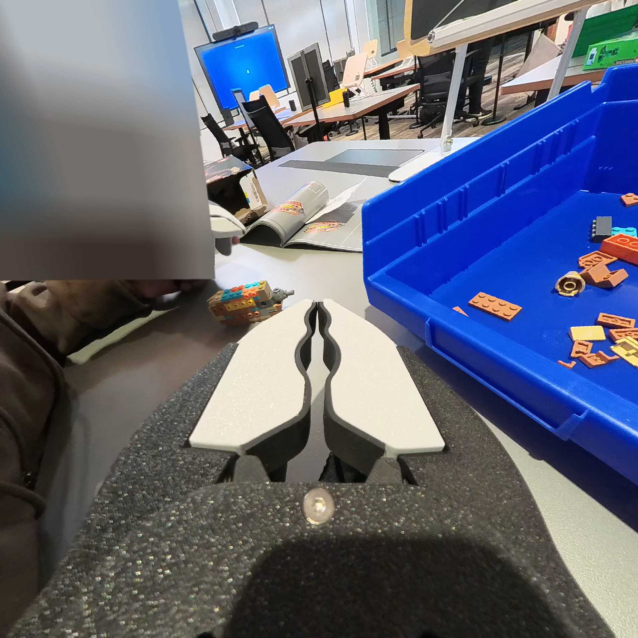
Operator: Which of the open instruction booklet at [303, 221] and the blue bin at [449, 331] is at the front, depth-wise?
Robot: blue bin
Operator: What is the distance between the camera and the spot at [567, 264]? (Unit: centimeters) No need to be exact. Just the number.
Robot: 22
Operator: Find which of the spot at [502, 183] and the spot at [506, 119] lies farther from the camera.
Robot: spot at [506, 119]
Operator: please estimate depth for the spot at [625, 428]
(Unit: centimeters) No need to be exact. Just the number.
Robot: 10
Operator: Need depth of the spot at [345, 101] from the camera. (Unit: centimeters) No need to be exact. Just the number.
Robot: 246
